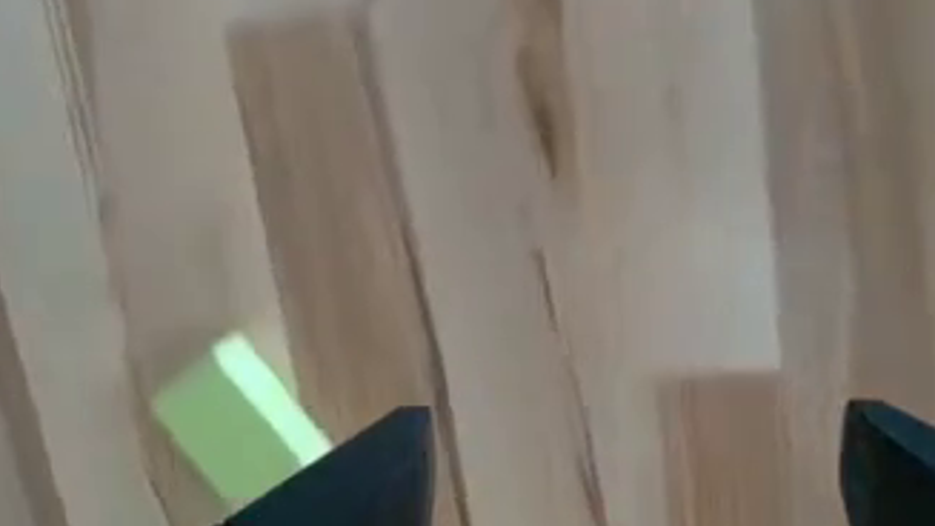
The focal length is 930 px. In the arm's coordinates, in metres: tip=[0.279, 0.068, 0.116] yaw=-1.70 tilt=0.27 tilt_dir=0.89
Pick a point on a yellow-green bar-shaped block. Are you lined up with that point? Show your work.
Yellow-green bar-shaped block: pixel (238, 424)
Going straight down, the gripper lands at: (717, 254)
Gap right in the image ~ -0.128 m
Gap up in the image ~ -0.053 m
Image right, in the arm's axes = (cos(yaw), sin(yaw)) = (cos(-1.70), sin(-1.70)) = (-0.129, -0.992)
Image up, in the arm's axes = (-sin(yaw), cos(yaw)) = (0.992, -0.129)
Move = gap right * image right + gap up * image up = -0.128 * (-0.129, -0.992) + (-0.053) * (0.992, -0.129) = (-0.036, 0.134) m
Target = tip + move = (0.279, 0.068) + (-0.036, 0.134) = (0.243, 0.202) m
Distance to move = sqrt((-0.036)**2 + 0.134**2) = 0.139 m
Lined up (within 0.02 m)? 0.139 >= 0.02, so no
